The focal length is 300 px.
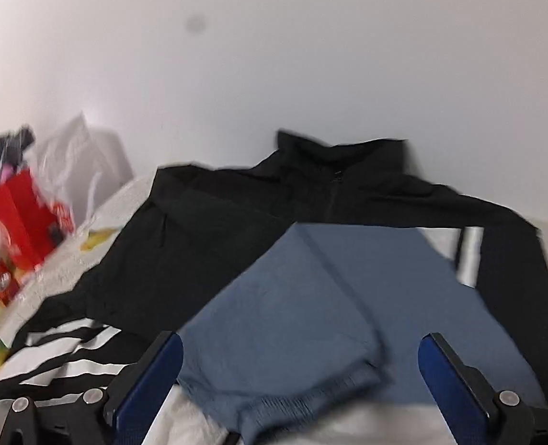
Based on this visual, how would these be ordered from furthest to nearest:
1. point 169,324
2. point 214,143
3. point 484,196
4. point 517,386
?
point 214,143, point 484,196, point 169,324, point 517,386

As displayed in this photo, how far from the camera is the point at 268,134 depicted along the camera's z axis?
46.6cm

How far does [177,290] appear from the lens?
0.985 feet

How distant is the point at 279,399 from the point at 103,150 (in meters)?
0.577

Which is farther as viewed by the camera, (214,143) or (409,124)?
(214,143)

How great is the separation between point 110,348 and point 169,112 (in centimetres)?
38.1

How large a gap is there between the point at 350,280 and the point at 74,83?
545 millimetres

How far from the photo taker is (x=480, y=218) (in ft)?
1.122

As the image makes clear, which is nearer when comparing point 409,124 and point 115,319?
point 115,319

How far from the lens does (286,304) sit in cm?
26.0

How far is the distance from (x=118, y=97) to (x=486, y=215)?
2.008 feet

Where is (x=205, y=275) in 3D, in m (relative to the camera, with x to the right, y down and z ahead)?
(-0.076, 0.057, 0.316)

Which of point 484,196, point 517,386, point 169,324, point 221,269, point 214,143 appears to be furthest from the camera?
point 214,143

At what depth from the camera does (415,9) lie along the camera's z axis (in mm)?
287

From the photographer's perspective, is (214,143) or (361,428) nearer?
(361,428)

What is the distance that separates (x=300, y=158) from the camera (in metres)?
0.447

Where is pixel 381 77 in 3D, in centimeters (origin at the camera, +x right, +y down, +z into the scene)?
(14.4, -20.7, 36.1)

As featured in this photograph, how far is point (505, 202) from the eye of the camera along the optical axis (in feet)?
1.241

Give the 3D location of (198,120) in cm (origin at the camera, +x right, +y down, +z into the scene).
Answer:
(-12.9, -17.4, 47.3)

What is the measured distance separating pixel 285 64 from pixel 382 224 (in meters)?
0.266

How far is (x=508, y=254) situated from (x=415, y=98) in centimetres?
24.6

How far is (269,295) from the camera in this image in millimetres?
270

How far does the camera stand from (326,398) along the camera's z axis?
176 millimetres
